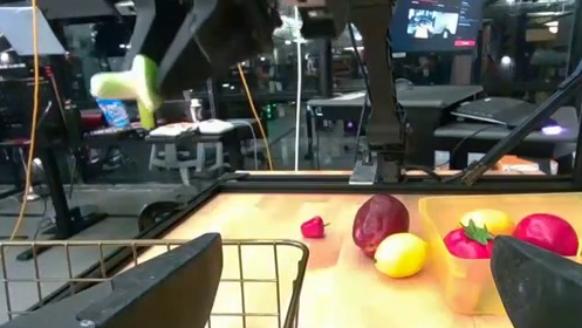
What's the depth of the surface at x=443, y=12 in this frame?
52.4 inches

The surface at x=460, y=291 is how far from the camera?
14.2 inches

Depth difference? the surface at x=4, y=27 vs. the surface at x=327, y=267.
94.3 inches

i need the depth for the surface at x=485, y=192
27.7 inches

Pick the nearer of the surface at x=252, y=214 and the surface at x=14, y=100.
The surface at x=252, y=214

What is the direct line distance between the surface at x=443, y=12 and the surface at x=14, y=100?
83.1 inches

